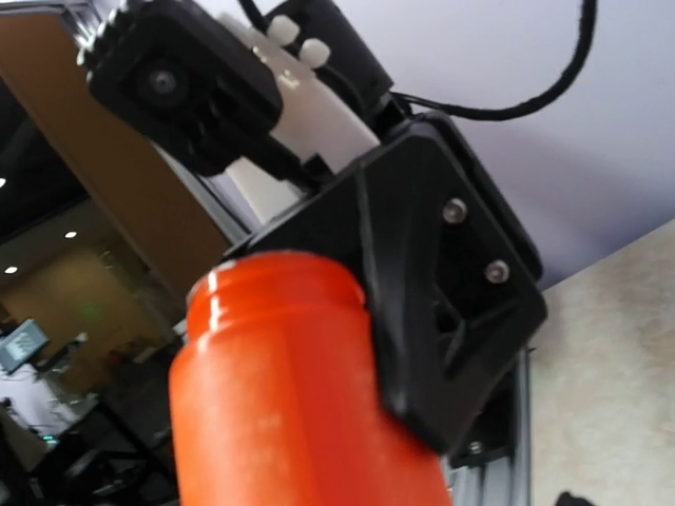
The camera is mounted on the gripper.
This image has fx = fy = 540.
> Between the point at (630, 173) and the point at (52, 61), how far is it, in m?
Best guess: 1.59 m.
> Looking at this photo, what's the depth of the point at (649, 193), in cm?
The camera is 61 cm from the point at (649, 193).
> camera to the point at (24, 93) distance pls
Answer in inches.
57 in, roughly.
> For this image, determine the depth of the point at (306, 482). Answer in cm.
Close to 8 cm.
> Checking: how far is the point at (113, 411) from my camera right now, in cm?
It's about 306 cm away.
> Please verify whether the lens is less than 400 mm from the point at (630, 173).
No.
